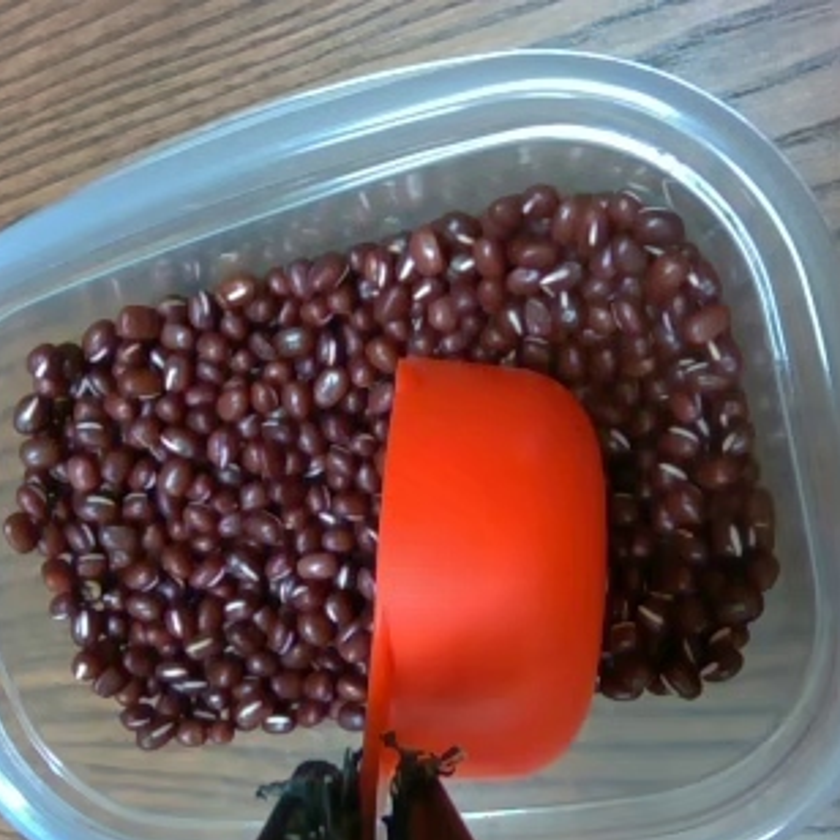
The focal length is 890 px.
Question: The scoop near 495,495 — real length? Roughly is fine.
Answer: approximately 0.06 metres

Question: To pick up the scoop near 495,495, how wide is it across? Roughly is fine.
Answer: approximately 0.03 metres

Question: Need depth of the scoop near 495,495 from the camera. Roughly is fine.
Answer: approximately 0.12 metres

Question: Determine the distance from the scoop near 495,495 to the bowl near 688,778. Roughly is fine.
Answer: approximately 0.11 metres

